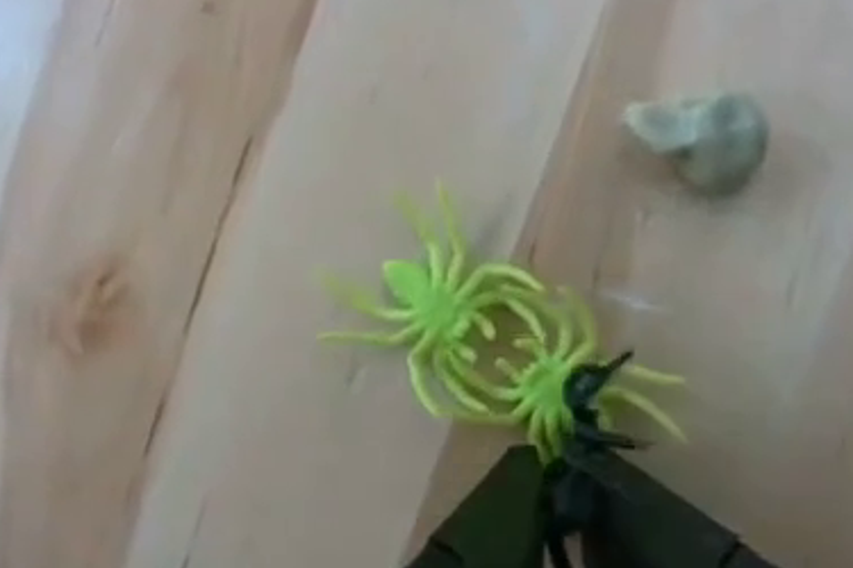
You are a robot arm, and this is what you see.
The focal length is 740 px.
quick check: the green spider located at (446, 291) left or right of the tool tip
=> left
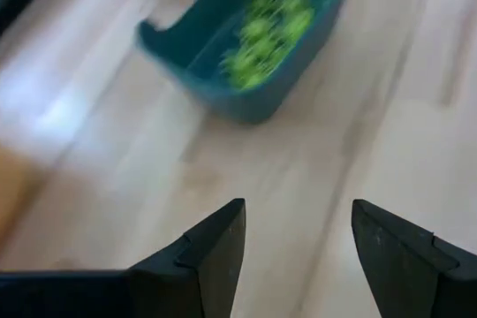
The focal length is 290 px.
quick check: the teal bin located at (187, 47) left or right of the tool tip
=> left
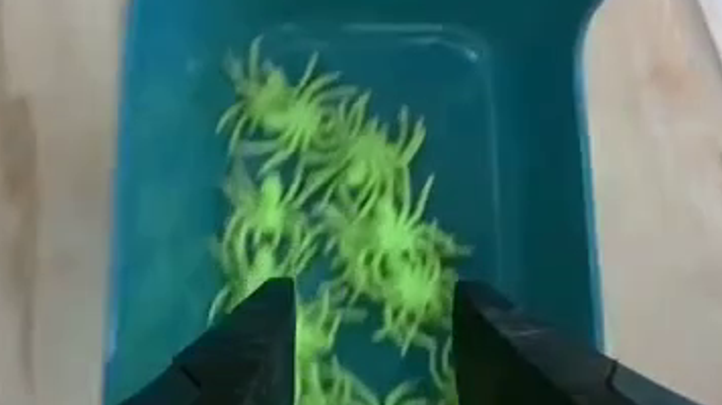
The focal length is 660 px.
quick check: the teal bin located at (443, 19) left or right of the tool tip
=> right
